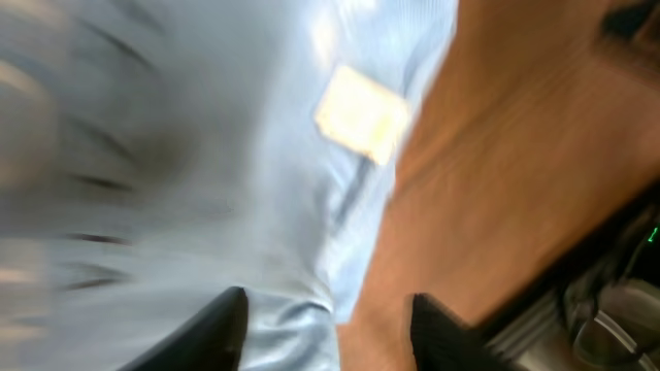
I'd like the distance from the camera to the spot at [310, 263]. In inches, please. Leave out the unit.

8.2

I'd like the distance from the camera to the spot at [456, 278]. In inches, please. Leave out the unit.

10.8

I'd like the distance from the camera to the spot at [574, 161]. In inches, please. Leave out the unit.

11.0

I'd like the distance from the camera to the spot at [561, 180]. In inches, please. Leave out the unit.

11.1

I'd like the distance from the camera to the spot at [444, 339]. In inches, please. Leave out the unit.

2.6

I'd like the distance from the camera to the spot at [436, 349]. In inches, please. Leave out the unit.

2.6

